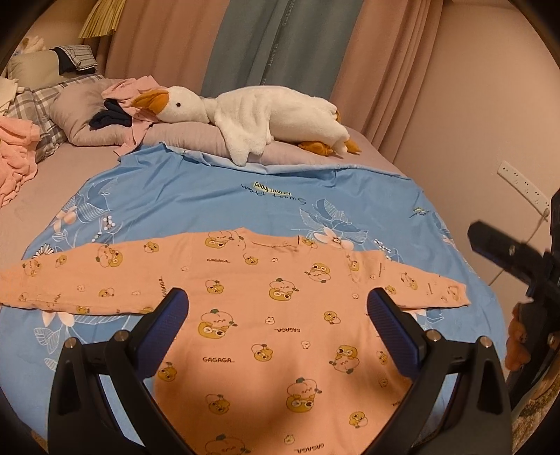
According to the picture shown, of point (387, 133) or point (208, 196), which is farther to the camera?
point (387, 133)

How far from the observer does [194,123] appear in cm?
60.2

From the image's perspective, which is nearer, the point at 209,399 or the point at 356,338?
the point at 209,399

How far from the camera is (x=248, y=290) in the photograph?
0.296m

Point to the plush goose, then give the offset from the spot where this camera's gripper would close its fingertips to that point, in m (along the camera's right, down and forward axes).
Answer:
(251,118), offset (-0.091, -0.374, 0.467)

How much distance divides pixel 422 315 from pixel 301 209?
37.0 cm

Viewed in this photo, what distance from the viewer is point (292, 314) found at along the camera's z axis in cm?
28.2

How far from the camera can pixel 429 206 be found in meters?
0.762

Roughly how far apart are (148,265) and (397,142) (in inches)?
69.55

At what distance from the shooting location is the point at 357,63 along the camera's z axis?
3.393ft

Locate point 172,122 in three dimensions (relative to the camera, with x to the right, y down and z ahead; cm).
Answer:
(-35.9, -35.0, 58.0)

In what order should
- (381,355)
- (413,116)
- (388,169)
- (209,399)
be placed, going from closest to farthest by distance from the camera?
(209,399) → (381,355) → (388,169) → (413,116)

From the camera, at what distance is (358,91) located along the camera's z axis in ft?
3.842

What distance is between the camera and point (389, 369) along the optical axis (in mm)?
233

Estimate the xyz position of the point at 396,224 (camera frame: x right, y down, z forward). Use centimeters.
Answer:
(36.2, -1.3, 60.3)

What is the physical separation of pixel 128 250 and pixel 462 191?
1545 mm

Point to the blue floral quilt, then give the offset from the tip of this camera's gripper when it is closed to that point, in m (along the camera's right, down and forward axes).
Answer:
(210, 196), offset (-0.151, -0.104, 0.310)

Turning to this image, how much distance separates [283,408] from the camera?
0.564 feet

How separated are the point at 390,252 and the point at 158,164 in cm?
63.0
